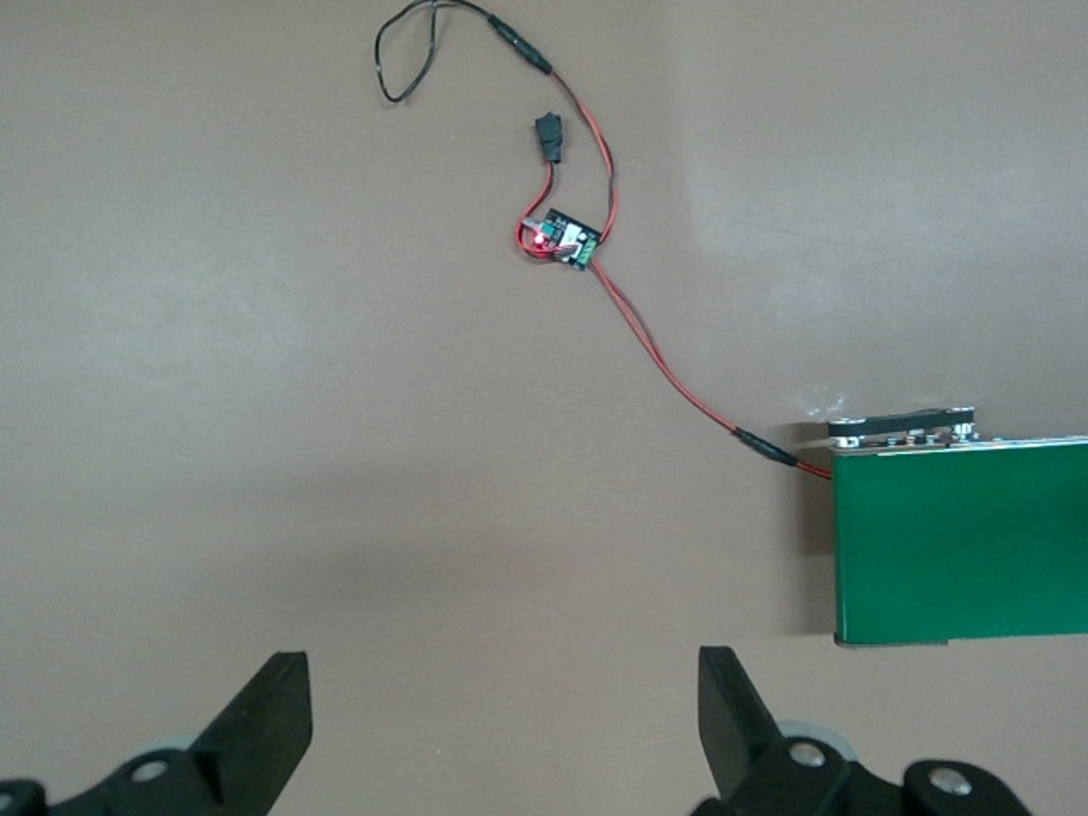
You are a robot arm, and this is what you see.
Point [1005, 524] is 7.0 cm above the table.
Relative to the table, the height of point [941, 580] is 7.0 cm.
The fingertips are 41.6 cm off the table.
